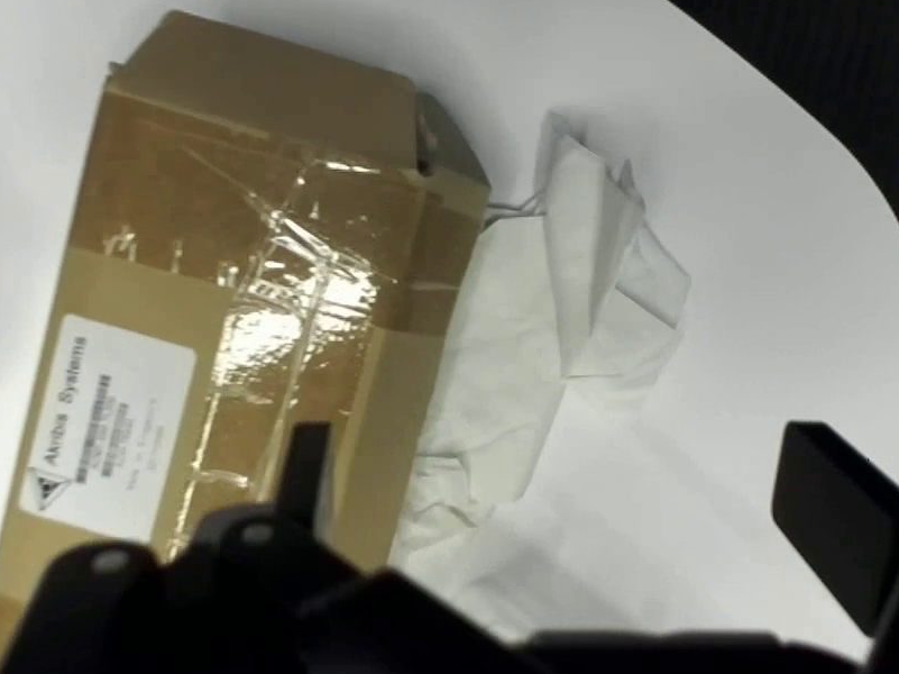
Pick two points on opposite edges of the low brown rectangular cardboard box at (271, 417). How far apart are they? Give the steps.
True span ≈ 14.4 cm
Edges: (39, 359), (412, 453)
Span in pixels = √((412 − 39)² + (453 − 359)²) = 385 px
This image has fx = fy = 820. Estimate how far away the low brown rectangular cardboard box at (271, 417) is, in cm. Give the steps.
Distance = focal length × true span ÷ span in pixels = 820 × 14.4 ÷ 385 = 30.7 cm
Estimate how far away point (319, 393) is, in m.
0.30
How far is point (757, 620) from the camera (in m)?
0.40
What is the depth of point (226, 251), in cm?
29.3
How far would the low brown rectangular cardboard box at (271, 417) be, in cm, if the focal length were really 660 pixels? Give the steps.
Distance = focal length × true span ÷ span in pixels = 660 × 14.4 ÷ 385 = 24.7 cm
